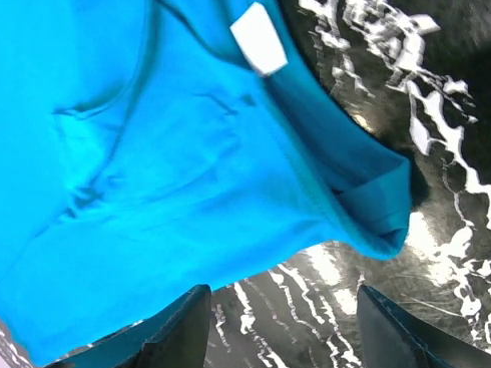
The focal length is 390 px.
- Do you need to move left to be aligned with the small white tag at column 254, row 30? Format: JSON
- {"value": true}
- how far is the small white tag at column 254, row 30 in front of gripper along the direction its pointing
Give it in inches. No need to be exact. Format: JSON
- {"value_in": 4}
